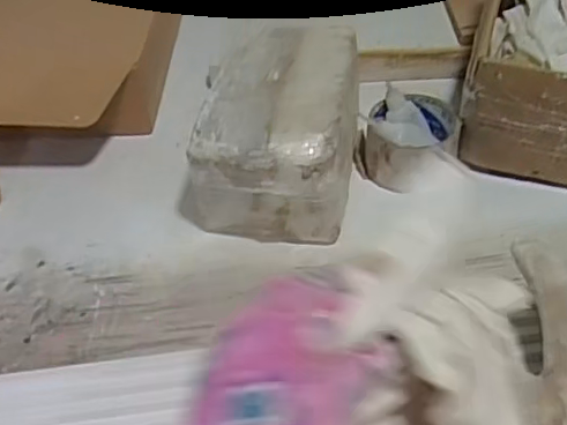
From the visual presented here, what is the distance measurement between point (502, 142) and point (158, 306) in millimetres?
337

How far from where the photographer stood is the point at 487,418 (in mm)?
326

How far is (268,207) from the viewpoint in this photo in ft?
1.851

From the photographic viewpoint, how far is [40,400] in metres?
0.415

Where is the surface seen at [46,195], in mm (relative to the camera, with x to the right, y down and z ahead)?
(-233, -16, 652)

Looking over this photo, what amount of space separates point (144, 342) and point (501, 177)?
36.6 cm

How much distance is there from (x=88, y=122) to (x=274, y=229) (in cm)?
20.8

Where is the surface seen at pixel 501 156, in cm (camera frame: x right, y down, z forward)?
(20.1, -5.2, 61.9)

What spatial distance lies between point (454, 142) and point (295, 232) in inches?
6.78

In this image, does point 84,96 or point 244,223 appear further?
point 84,96

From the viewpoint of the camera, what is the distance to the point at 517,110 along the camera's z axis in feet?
1.890

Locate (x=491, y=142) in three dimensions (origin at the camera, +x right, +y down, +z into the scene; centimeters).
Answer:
(18.9, -6.4, 61.1)

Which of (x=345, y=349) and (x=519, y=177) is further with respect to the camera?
(x=519, y=177)

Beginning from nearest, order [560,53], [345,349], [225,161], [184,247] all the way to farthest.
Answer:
[345,349] < [225,161] < [184,247] < [560,53]

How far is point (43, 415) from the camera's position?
409 millimetres

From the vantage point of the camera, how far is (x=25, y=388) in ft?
1.371

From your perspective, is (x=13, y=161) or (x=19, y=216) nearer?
(x=19, y=216)

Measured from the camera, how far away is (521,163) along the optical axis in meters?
0.618

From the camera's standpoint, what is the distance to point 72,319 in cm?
54.4

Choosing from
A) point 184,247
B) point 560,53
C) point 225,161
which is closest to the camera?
point 225,161

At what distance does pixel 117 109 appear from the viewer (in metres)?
0.663

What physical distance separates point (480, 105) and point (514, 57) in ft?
0.366

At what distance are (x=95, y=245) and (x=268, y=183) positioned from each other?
0.179 m
